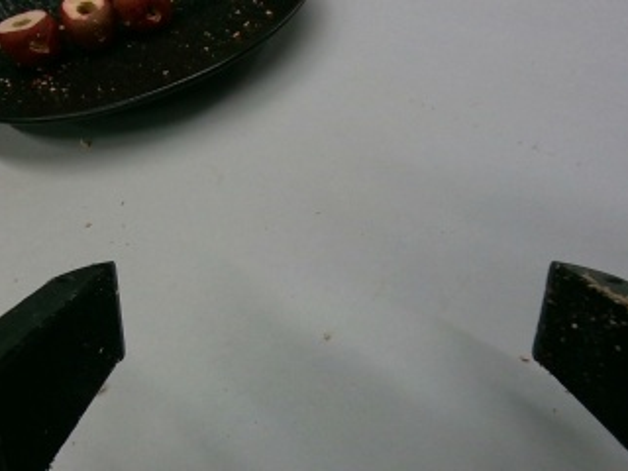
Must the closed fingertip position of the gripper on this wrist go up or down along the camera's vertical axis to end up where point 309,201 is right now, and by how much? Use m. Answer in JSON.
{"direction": "up", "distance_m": 0.019}

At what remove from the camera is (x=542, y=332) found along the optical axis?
0.088m

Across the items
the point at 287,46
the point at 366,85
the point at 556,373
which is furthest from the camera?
the point at 287,46

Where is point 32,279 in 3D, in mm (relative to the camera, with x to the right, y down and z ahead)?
(-102, 16, 148)

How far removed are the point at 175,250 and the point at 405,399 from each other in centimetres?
9.0

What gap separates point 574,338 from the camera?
80 mm

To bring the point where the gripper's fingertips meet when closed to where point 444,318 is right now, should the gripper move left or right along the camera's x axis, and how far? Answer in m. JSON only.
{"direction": "right", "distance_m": 0.035}

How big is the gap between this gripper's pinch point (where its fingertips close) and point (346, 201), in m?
0.047

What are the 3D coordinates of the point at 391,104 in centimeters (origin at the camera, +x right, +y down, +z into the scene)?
(3.3, -5.6, 18.3)

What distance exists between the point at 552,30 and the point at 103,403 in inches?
9.32

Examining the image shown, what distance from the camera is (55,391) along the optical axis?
6.4 centimetres

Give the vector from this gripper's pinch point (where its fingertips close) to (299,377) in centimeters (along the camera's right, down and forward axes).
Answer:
(-0.6, 3.3, 0.6)

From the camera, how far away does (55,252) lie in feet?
0.508

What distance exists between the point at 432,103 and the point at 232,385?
0.447 ft

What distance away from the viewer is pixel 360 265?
0.452ft

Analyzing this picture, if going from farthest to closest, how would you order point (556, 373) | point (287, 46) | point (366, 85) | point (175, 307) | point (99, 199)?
point (287, 46) > point (366, 85) > point (99, 199) > point (175, 307) > point (556, 373)

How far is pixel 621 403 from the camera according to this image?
73mm

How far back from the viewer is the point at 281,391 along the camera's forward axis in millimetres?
117

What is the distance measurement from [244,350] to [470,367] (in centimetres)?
6.2

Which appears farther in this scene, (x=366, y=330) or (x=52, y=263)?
(x=52, y=263)

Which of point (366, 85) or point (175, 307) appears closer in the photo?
point (175, 307)

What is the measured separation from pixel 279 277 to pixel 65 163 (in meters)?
0.120

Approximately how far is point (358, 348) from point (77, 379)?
7.4 centimetres

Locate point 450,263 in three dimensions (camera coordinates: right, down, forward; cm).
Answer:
(4.2, 0.9, 13.5)

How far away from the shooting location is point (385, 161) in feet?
0.539

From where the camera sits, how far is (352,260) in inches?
5.49

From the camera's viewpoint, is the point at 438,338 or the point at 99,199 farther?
the point at 99,199
